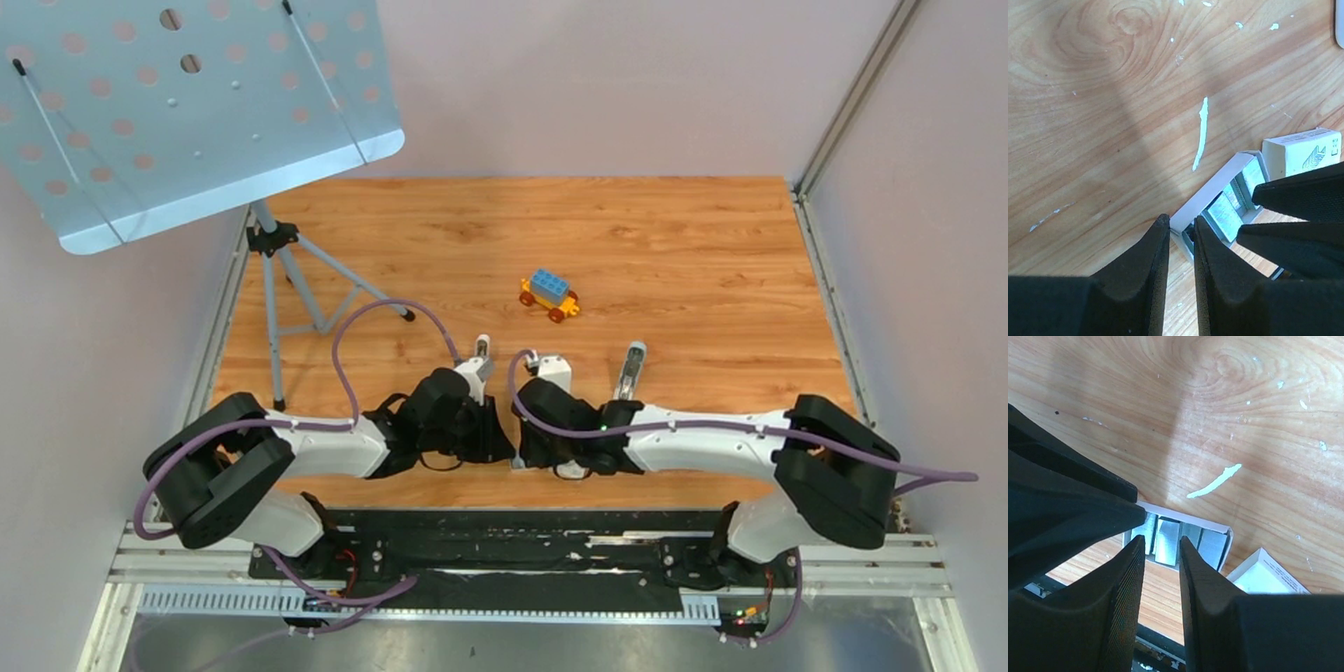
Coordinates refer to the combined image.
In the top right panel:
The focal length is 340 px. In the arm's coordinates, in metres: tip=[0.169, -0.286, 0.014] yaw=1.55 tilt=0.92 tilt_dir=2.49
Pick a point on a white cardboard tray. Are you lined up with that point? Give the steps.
White cardboard tray: at (1210, 193)
Where the gripper would land if lowered vertically: (1174, 219)
Error right in the image ~ 0.018 m
Error up in the image ~ 0.010 m
Image right, in the arm's axes = (cos(yaw), sin(yaw)) = (cos(1.55), sin(1.55)) = (0.021, 1.000)
Image up, in the arm's axes = (-sin(yaw), cos(yaw)) = (-1.000, 0.021)
Move = error right * image right + error up * image up = 0.018 * (0.021, 1.000) + 0.010 * (-1.000, 0.021) = (-0.010, 0.018) m
Target = tip + move = (0.169, -0.286) + (-0.010, 0.018) = (0.159, -0.268) m
Distance to move = sqrt((-0.010)**2 + 0.018**2) = 0.021 m
Lined up (within 0.02 m)? 0.021 >= 0.02, so no
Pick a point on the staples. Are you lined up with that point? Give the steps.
Staples: at (1226, 212)
Where the gripper would land if lowered vertically: (1174, 219)
Error right in the image ~ 0.025 m
Error up in the image ~ 0.002 m
Image right, in the arm's axes = (cos(yaw), sin(yaw)) = (cos(1.55), sin(1.55)) = (0.021, 1.000)
Image up, in the arm's axes = (-sin(yaw), cos(yaw)) = (-1.000, 0.021)
Move = error right * image right + error up * image up = 0.025 * (0.021, 1.000) + 0.002 * (-1.000, 0.021) = (-0.001, 0.025) m
Target = tip + move = (0.169, -0.286) + (-0.001, 0.025) = (0.168, -0.261) m
Distance to move = sqrt((-0.001)**2 + 0.025**2) = 0.025 m
Lined up (within 0.02 m)? 0.025 >= 0.02, so no
